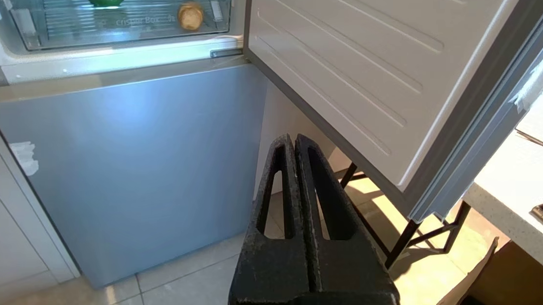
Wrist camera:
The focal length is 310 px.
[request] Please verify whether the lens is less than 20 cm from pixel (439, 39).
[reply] nope
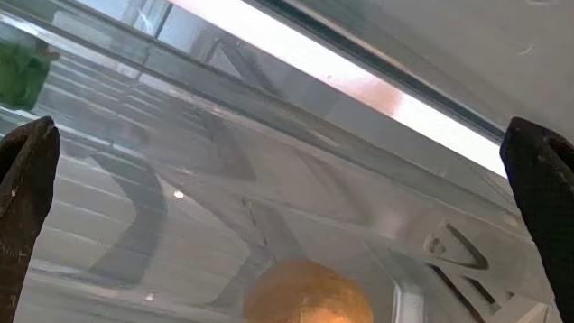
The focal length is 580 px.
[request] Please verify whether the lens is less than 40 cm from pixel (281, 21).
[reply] yep
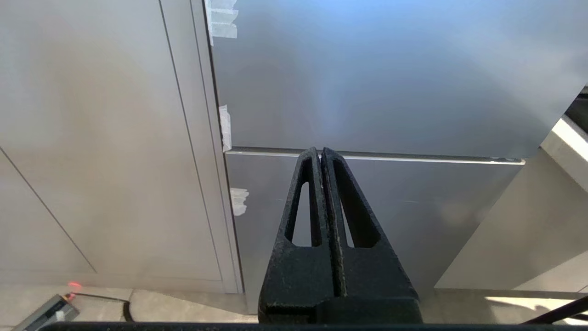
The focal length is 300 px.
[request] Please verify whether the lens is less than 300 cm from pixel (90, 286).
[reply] yep
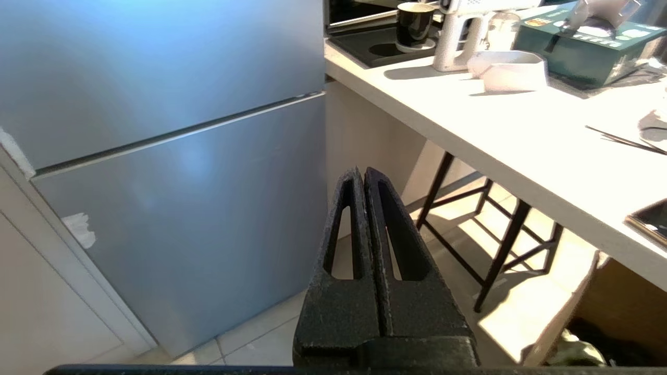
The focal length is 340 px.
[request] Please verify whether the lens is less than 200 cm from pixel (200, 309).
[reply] yep
